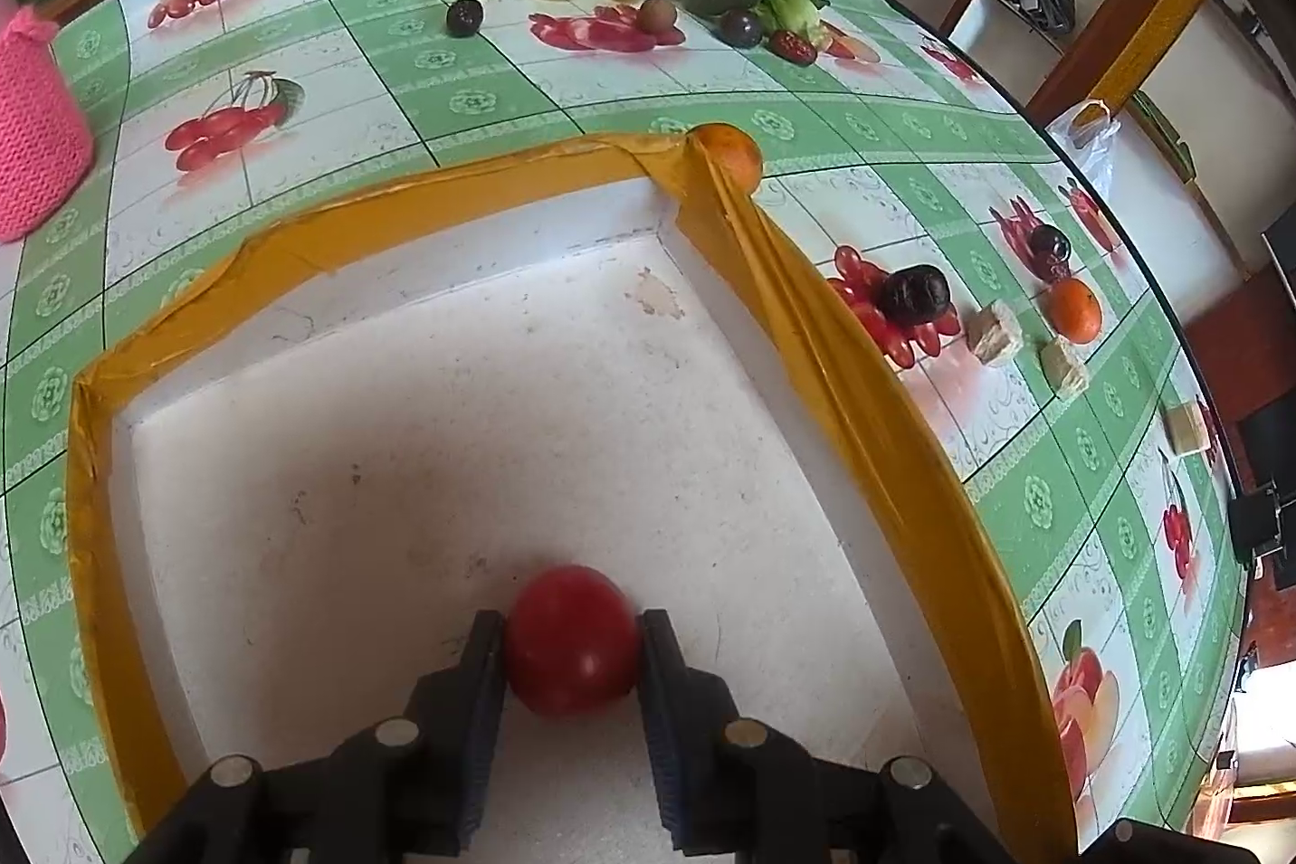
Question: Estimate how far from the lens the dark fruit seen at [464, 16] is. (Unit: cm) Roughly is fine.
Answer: 20 centimeters

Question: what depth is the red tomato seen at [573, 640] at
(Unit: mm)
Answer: 102 millimeters

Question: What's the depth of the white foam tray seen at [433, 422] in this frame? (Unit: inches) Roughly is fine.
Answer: 6 inches

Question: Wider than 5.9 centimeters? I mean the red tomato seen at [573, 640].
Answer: no

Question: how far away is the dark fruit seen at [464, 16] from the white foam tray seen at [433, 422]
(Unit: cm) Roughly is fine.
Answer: 22 centimeters

